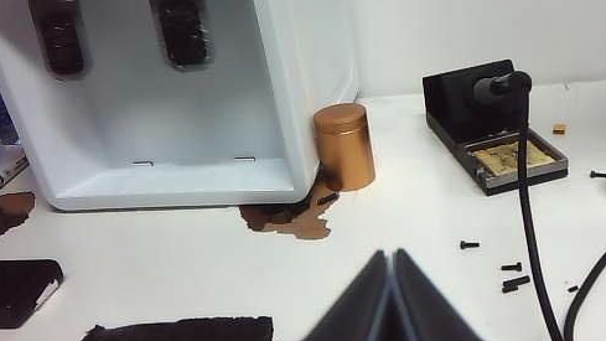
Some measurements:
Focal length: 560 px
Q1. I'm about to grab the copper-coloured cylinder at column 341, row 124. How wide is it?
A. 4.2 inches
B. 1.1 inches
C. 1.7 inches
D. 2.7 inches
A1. C

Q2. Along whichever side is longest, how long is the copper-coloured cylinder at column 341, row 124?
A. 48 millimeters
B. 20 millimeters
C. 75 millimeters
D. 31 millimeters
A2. C

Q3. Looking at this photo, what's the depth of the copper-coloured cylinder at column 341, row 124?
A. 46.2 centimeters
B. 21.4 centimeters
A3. A

